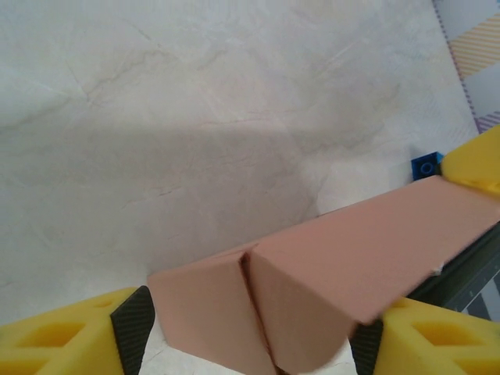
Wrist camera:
1. Is the paper box located at (336,273) right of the gripper or left of it? Reply in plain English.
Pretty sure it's right.
